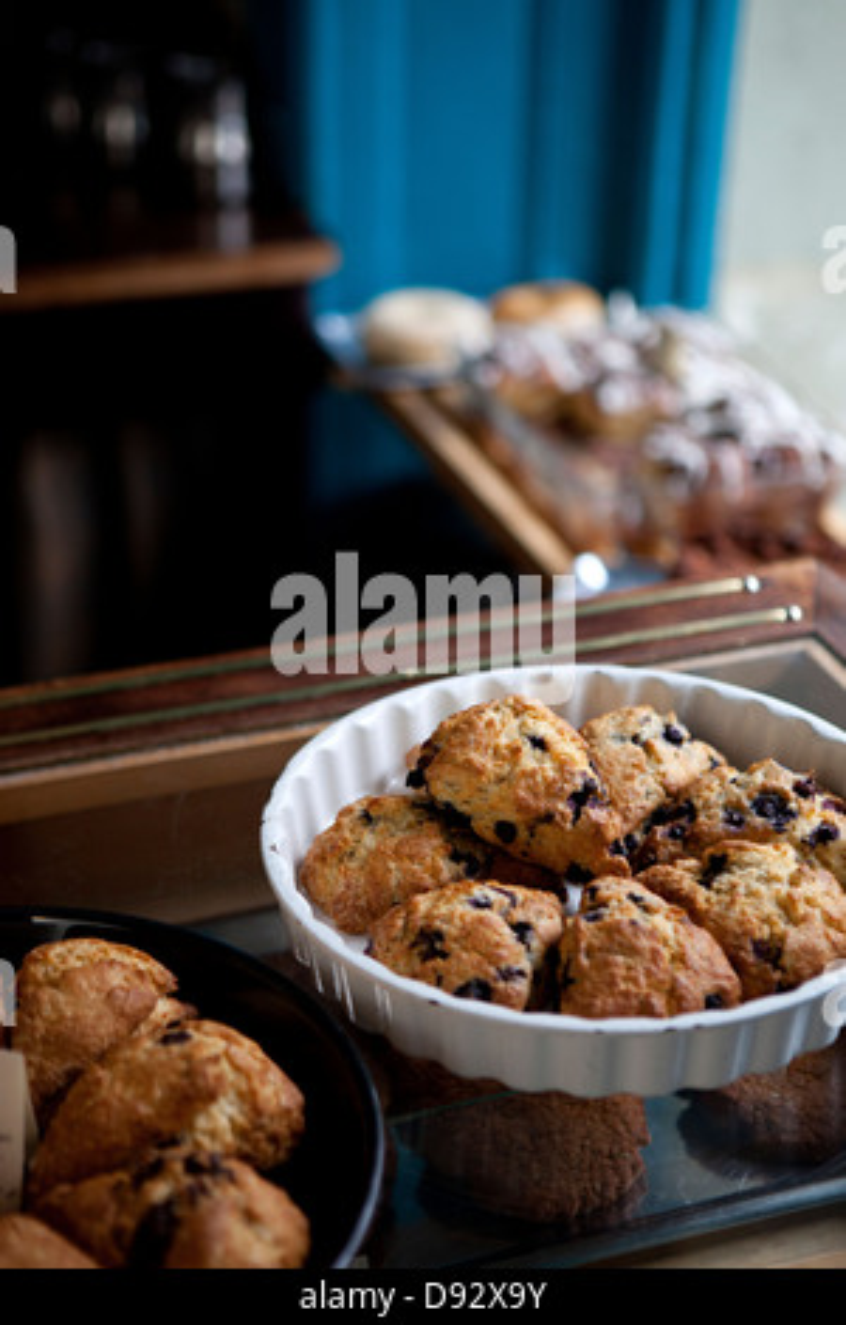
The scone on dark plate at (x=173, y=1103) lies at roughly 80.8 cm from the camera.
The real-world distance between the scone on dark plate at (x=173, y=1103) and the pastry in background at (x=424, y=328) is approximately 107.0 cm.
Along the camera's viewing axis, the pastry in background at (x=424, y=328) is 179.1 cm out.
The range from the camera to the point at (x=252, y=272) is 181.2 cm.
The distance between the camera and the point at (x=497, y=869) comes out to 88.8 cm.
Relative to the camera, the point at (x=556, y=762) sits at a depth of 89.0 cm.
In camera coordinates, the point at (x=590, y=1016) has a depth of 82.6 cm.
